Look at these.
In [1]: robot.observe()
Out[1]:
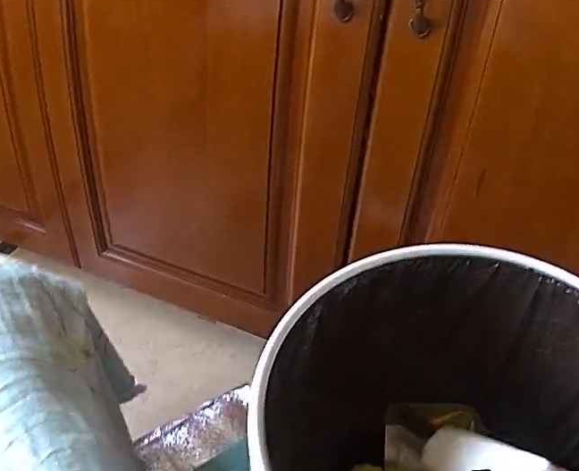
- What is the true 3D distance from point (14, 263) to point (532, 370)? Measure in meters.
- 0.311 meters
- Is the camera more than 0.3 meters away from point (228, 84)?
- Yes
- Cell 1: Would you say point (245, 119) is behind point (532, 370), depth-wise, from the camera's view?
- Yes
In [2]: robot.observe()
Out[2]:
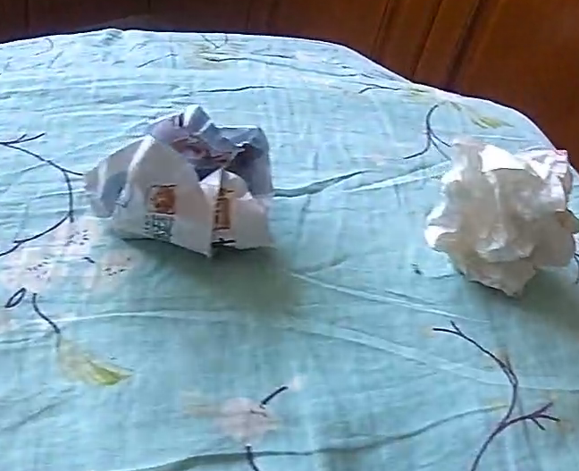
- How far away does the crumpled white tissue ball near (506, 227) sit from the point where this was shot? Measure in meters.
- 0.204 meters
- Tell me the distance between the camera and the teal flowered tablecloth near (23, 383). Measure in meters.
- 0.161 meters
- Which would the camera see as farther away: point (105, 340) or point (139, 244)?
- Point (139, 244)
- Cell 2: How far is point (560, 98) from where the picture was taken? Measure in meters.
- 0.703 meters
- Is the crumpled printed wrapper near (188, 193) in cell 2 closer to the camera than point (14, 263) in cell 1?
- Yes
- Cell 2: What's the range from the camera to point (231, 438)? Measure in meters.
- 0.160 meters
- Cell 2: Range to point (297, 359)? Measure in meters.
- 0.187 meters
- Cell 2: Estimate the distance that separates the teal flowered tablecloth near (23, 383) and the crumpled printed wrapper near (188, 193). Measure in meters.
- 0.087 meters
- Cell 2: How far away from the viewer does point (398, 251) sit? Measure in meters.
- 0.241 meters
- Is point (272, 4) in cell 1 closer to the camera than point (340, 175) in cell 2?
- No
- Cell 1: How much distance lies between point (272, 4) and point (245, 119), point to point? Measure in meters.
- 0.137 meters
